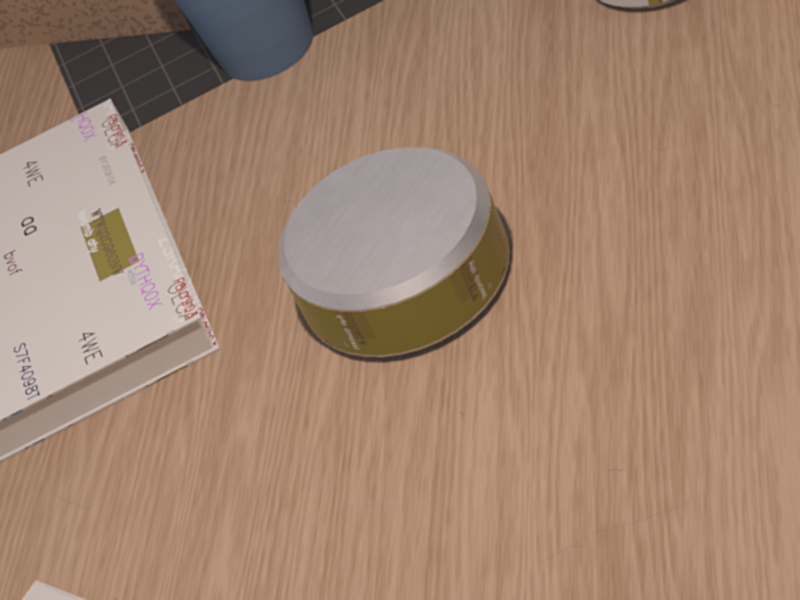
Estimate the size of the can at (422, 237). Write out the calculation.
Physical span: about 8.2 cm
Edge pixels: (296, 301), (493, 202)
Span in the image = sqrt((493 - 296)^2 + (301 - 202)^2) = 220 px
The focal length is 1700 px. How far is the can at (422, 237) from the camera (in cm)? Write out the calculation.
Depth = focal length * physical span / span in the image = 1700 * 8.2 / 220 = 63.4 cm
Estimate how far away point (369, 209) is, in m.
0.648
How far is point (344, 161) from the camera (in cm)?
72.9
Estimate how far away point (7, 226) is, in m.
0.741
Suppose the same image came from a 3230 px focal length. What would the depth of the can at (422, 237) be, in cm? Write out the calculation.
Depth = focal length * physical span / span in the image = 3230 * 8.2 / 220 = 120.4 cm
